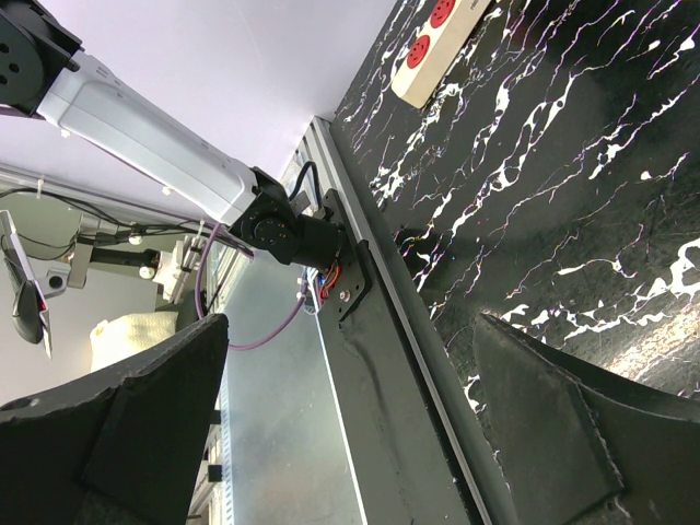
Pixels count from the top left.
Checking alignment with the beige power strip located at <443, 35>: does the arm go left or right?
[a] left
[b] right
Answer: b
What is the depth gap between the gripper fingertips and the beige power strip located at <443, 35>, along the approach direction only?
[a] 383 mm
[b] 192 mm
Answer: a
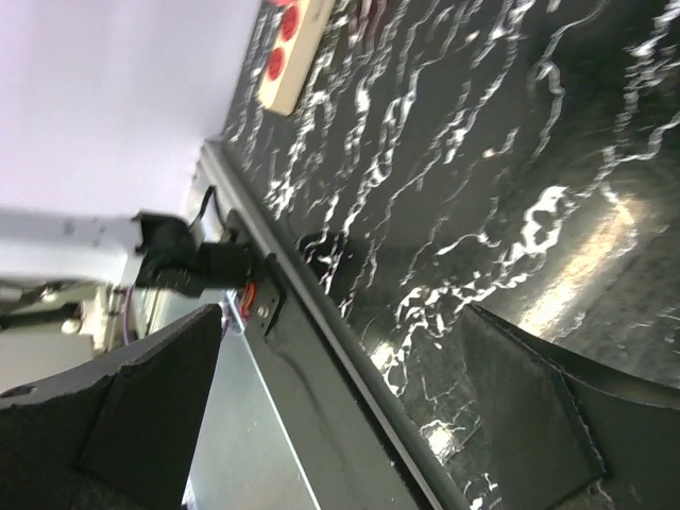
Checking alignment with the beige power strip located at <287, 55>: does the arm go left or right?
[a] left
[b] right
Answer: a
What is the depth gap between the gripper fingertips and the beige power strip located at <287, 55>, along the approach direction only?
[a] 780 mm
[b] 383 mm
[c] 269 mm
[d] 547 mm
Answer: b
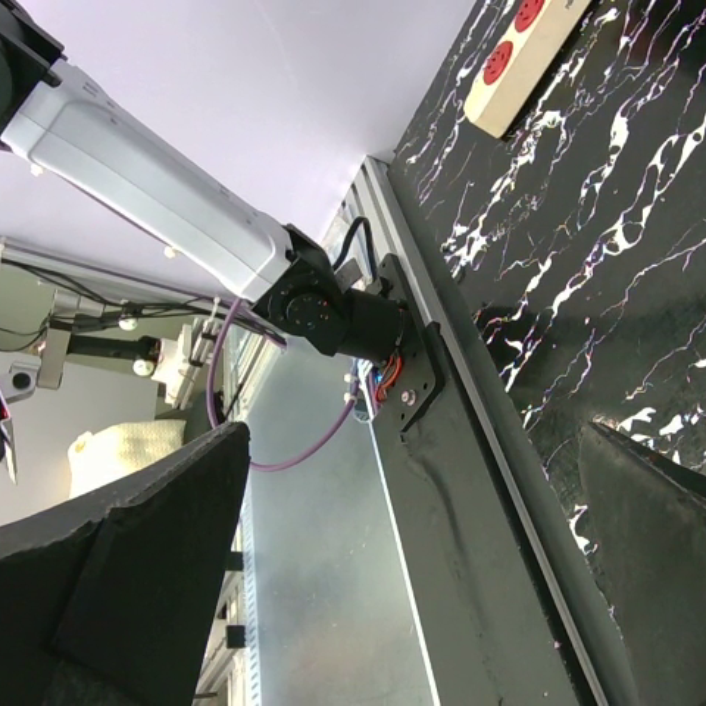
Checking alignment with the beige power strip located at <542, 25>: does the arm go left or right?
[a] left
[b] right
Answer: b
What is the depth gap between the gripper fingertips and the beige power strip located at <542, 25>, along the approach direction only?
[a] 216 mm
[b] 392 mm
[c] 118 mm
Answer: b
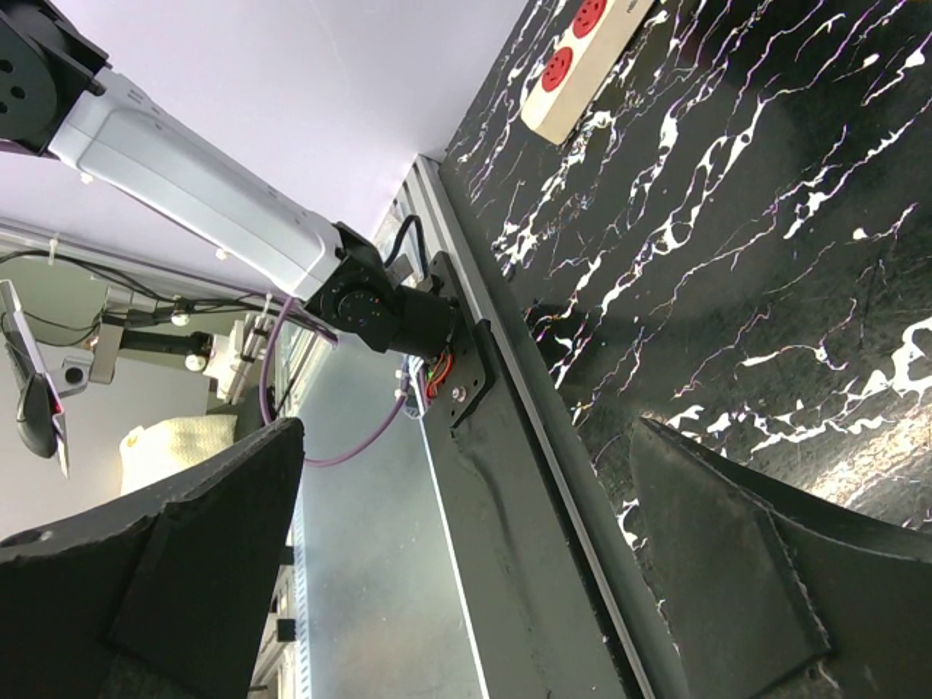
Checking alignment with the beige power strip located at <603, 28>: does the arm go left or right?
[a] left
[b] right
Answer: b
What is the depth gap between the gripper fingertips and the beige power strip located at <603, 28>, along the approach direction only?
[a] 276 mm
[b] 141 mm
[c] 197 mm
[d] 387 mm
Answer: d
